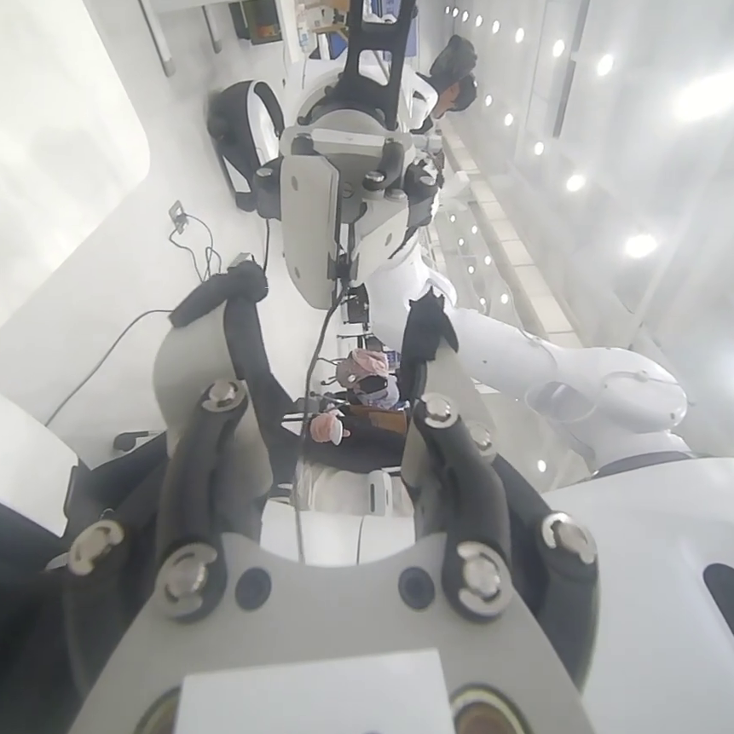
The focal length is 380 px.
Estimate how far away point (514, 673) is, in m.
0.05
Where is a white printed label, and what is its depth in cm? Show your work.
Pixel: (314, 715)
Edge pixels: (176, 709), (450, 709)
Apparent span = 450 - 176 = 274 px
True span ≈ 3.3 cm
Depth = focal length · true span / apparent span = 380 · 3.3 / 274 = 4.6 cm
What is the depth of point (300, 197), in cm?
17.7
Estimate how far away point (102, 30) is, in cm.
136.1
